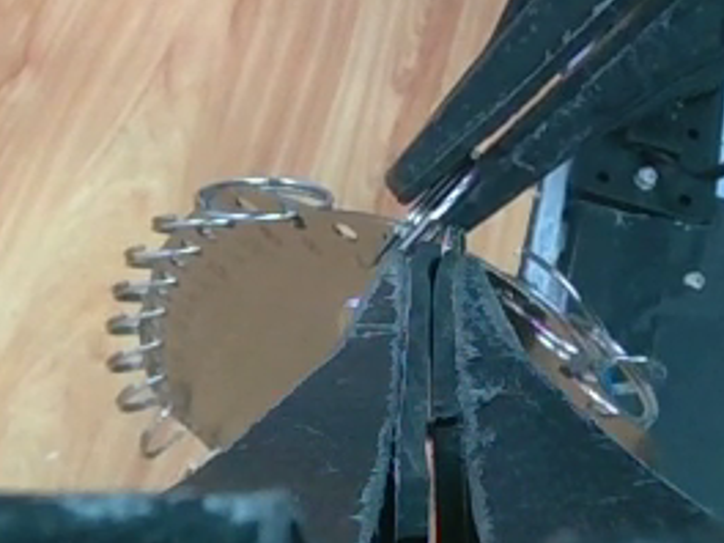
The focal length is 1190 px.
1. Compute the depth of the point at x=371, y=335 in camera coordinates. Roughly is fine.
Around 115mm.
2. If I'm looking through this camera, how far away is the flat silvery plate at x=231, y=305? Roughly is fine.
Its depth is about 204mm.
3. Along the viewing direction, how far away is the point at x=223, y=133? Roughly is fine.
Around 554mm.
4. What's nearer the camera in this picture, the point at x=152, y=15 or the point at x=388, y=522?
The point at x=388, y=522 is closer to the camera.
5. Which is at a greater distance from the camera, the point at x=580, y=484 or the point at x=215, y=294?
It's the point at x=215, y=294.
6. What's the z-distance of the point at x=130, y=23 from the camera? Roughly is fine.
It's roughly 576mm from the lens.
